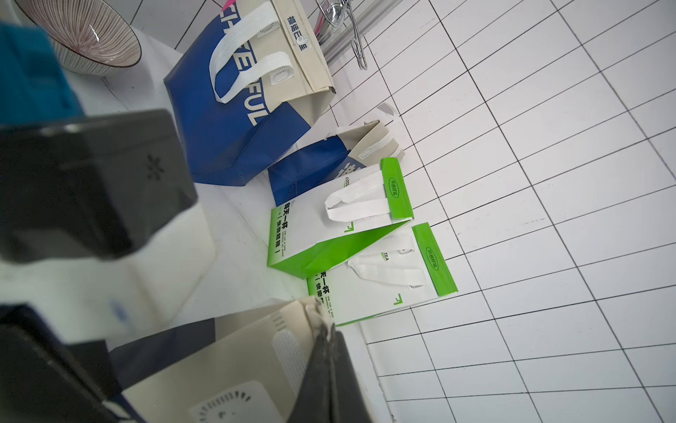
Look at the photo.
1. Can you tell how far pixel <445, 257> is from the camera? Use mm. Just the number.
544
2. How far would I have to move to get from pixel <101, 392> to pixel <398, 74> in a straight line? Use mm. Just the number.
702
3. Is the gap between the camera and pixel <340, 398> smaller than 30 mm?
nope
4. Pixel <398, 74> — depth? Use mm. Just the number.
605
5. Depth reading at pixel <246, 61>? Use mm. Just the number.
323
